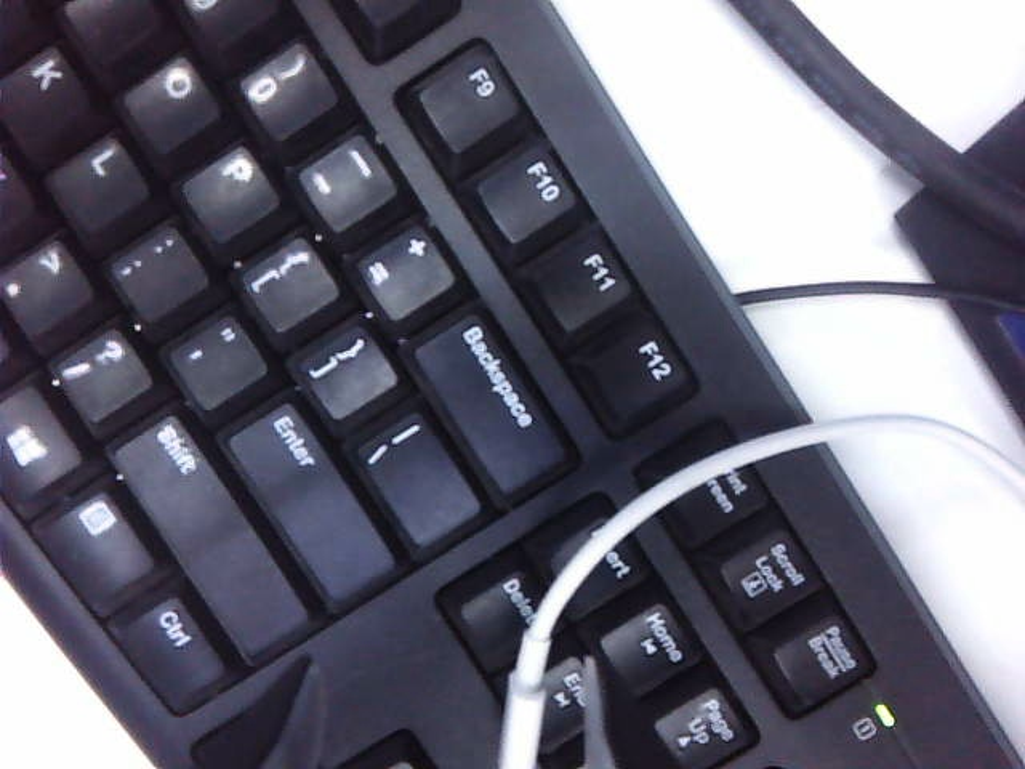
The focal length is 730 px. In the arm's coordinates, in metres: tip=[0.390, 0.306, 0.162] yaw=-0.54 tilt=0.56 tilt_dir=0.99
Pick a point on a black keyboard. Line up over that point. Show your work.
Black keyboard: pixel (364, 316)
Spot straight below the gripper: (472, 578)
Gap right in the image ≈ -0.021 m
Gap up in the image ≈ 0.049 m
Image right, in the arm's axes = (cos(yaw), sin(yaw)) = (cos(-0.54), sin(-0.54)) = (0.858, -0.514)
Image up, in the arm's axes = (-sin(yaw), cos(yaw)) = (0.514, 0.858)
Move = gap right * image right + gap up * image up = -0.021 * (0.858, -0.514) + 0.049 * (0.514, 0.858) = (0.007, 0.053) m
Goal = tip + move = (0.390, 0.306) + (0.007, 0.053) = (0.397, 0.359) m
Length of the move = sqrt(0.007^2 + 0.053^2) = 0.053 m
Lined up before moving (within 0.02 m)? 0.053 >= 0.02, so no
